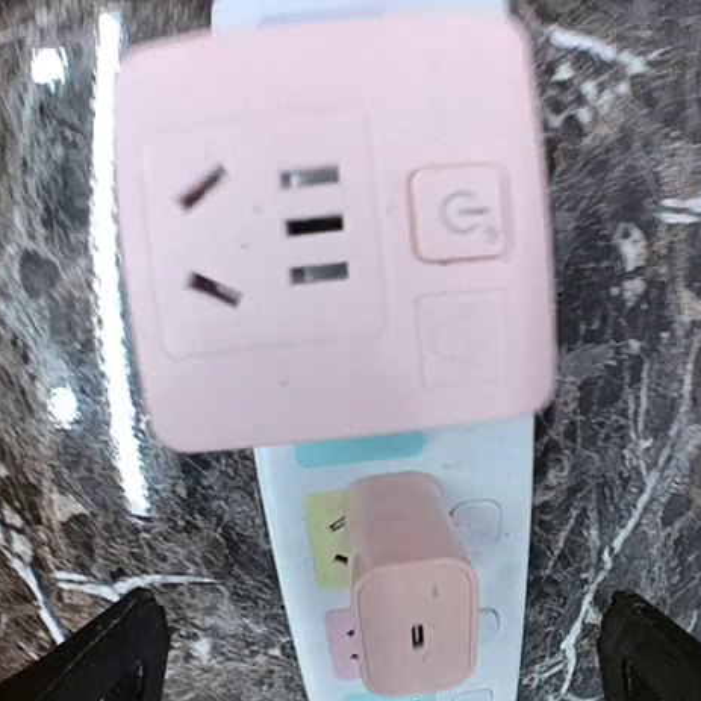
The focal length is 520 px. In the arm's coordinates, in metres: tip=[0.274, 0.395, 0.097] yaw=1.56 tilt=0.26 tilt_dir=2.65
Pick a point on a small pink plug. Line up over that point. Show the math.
Small pink plug: pixel (414, 576)
Where the gripper would land: (381, 607)
Offset right in the picture ≈ 0.007 m
Offset up in the picture ≈ 0.008 m
Picture right, in the arm's axes = (cos(yaw), sin(yaw)) = (cos(1.56), sin(1.56)) = (0.011, 1.000)
Picture up, in the arm's axes = (-sin(yaw), cos(yaw)) = (-1.000, 0.011)
Move = offset right · picture right + offset up · picture up = 0.007 · (0.011, 1.000) + 0.008 · (-1.000, 0.011) = (-0.008, 0.007) m
New position = tip + move = (0.274, 0.395) + (-0.008, 0.007) = (0.266, 0.402) m
Distance to move = √((-0.008)² + 0.007²) = 0.011 m
Lined up before moving (within 0.02 m)? 0.011 < 0.02, so yes
